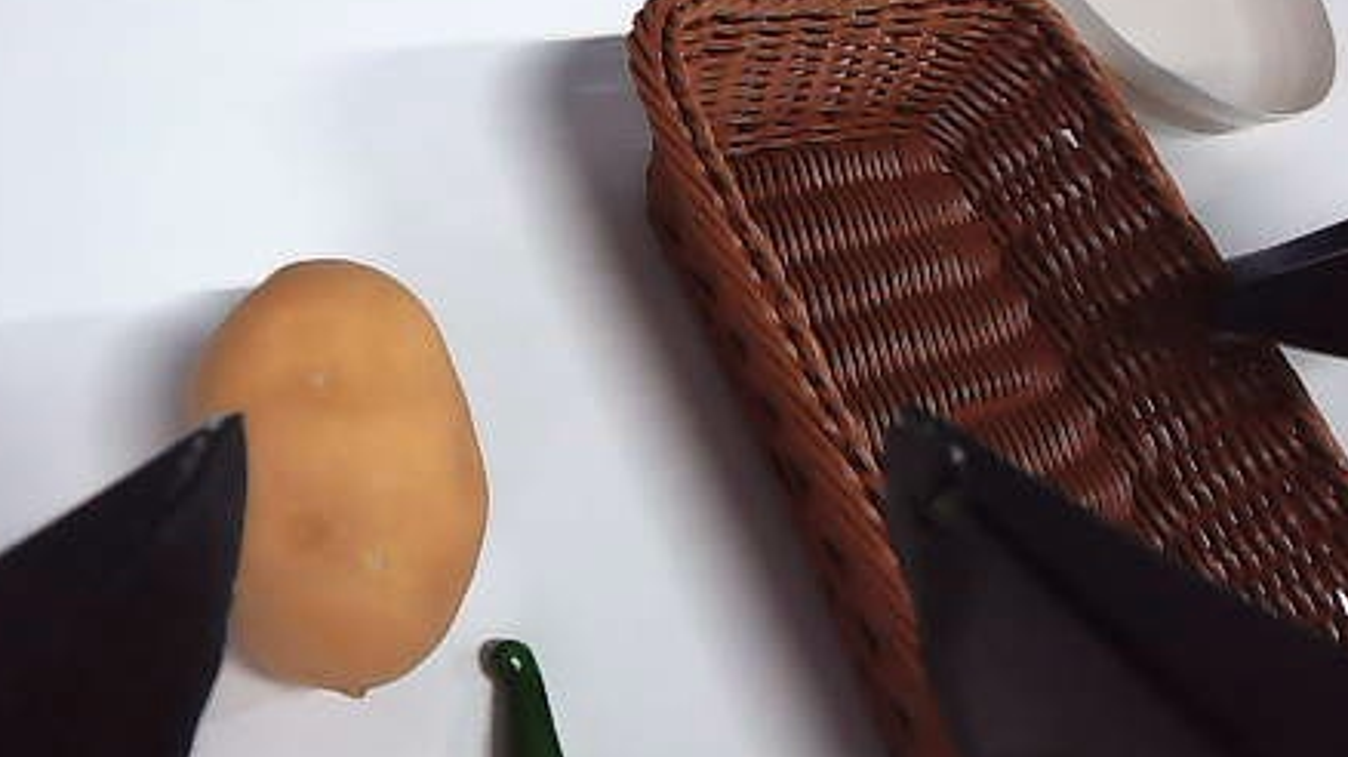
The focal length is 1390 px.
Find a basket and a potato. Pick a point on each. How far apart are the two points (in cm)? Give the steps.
Basket: at (909, 198), depth ≈ 48.0 cm
Potato: at (370, 490), depth ≈ 27.7 cm
Offset across the image ≈ 16.6 cm
Depth offset = 48.0 − 27.7 = 20.3 cm
Straight-line distance = √(offset across the image² + depth offset²) = √(16.6² + 20.3²) = 26.2 cm
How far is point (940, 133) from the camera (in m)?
0.499
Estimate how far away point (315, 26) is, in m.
0.423
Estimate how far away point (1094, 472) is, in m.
0.445
